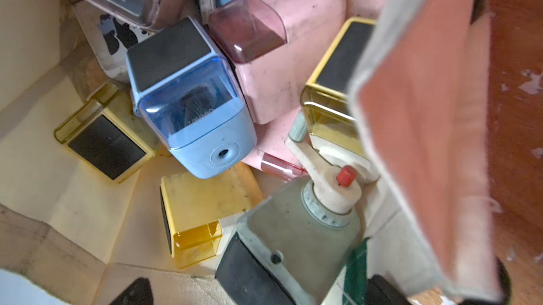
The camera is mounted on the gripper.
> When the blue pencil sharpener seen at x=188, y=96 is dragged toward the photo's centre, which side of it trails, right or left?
Left
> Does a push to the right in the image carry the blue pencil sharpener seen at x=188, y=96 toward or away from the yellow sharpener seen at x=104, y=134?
Away from
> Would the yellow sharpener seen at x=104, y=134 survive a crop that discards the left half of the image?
No
